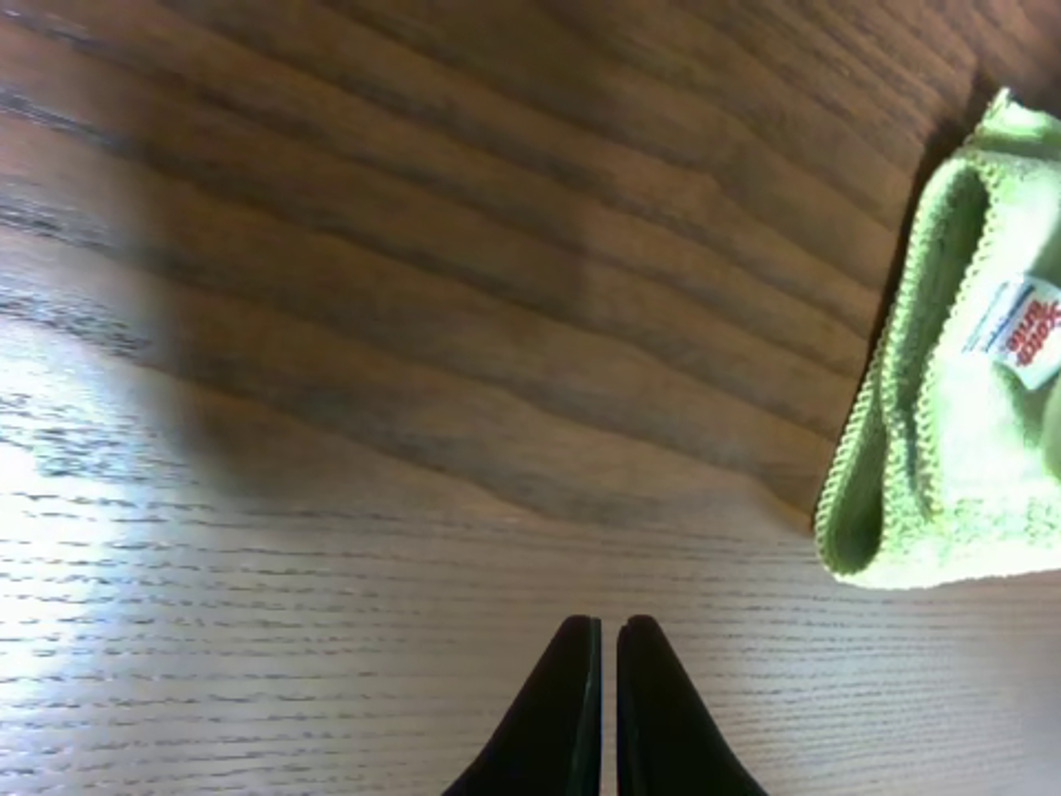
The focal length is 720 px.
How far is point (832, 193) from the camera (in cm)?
14.3
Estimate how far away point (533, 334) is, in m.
0.125
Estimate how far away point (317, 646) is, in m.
0.127
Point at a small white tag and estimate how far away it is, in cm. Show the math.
Position in the image: (1033, 328)
Opposite edges: (1010, 365), (1056, 287)
Apparent span = √((1056 - 1010)² + (365 - 287)²) = 91 px
Physical span ≈ 1.8 cm
Distance from the camera = focal length · physical span / apparent span = 720 · 1.8 / 91 = 14.2 cm
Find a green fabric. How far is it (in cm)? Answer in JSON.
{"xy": [989, 485], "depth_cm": 16.6}
